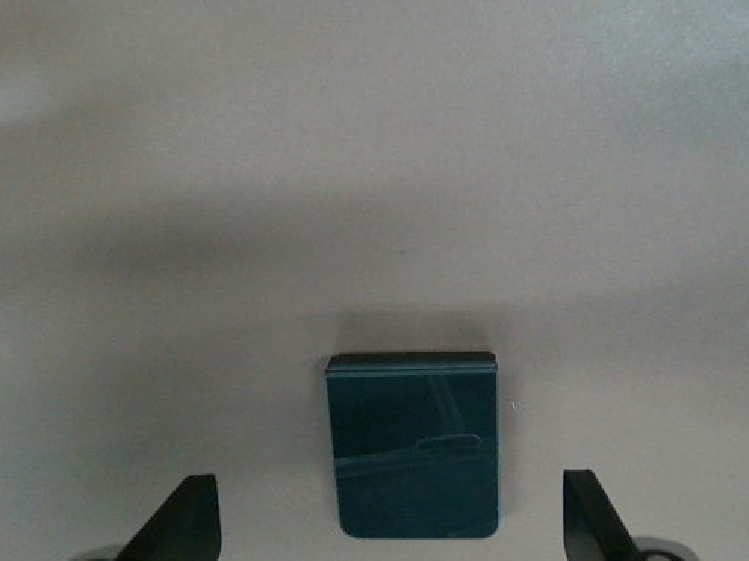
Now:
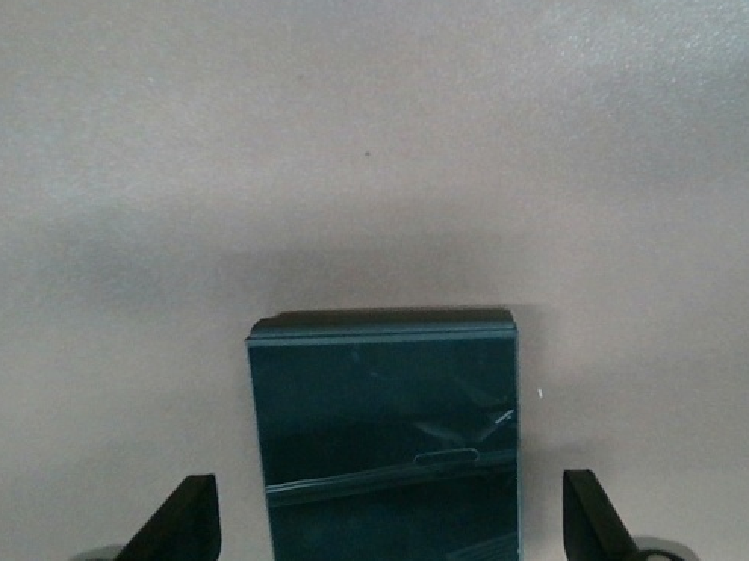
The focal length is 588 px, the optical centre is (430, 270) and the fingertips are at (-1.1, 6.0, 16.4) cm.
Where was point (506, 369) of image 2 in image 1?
[489, 393]
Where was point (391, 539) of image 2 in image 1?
[415, 499]
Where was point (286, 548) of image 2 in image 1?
[348, 503]
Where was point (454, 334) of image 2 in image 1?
[456, 371]
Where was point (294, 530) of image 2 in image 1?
[353, 492]
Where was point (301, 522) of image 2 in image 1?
[358, 487]
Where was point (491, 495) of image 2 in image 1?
[479, 471]
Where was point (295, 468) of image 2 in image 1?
[354, 450]
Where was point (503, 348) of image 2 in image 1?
[488, 380]
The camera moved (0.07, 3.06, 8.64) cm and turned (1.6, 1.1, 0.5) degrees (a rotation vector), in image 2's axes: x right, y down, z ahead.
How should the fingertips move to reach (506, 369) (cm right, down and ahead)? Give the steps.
Match in image 1: (489, 393)
Lens distortion: small
With the camera's turn undone = (489, 393) rotated by (-1.6, -1.1, -0.5) degrees = (479, 410)
Shift in y = 410 − 369 = 41 px
Pixels from centre = 410 − 270 = 140 px
Depth = (focal length × move down − pixels from centre × move ahead) ÷ shift = (588 × 3.06 − 140 × 8.64) ÷ 41 = (1799.28 − 1209.6) ÷ 41 = 589.68 ÷ 41 = 14.4 cm
Right of the camera = (x − centre x) × depth ÷ focal length = (506 − 430) × 14.4 ÷ 588 = 1.9 cm
Down from the camera = (y − centre y) × depth ÷ focal length = (369 − 270) × 14.4 ÷ 588 = 2.4 cm
Offset = (right, down, depth) − fingertips = (1.9, 2.4, 14.4) − (-1.1, 6.0, 16.4) = (3.0, -3.6, -2.0) cm
Between the fingers? no
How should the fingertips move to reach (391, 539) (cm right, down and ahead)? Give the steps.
Match in image 1: (415, 499)
Lens distortion: small
With the camera's turn undone = (415, 499) rotated by (-1.6, -1.1, -0.5) degrees = (406, 518)
Shift in y = 518 − 539 = -21 px
Pixels from centre = 518 − 270 = 248 px
Depth = (focal length × move down − pixels from centre × move ahead) ÷ shift = (588 × 3.06 − 248 × 8.64) ÷ (-21) = (1799.28 − 2142.72) ÷ (-21) = -343.44 ÷ (-21) = 16.4 cm
Right of the camera = (x − centre x) × depth ÷ focal length = (391 − 430) × 16.4 ÷ 588 = -1.1 cm
Down from the camera = (y − centre y) × depth ÷ focal length = (539 − 270) × 16.4 ÷ 588 = 7.5 cm
Offset = (right, down, depth) − fingertips = (-1.1, 7.5, 16.4) − (-1.1, 6.0, 16.4) = (0.0, 1.5, 0.0) cm
Between the fingers? maybe
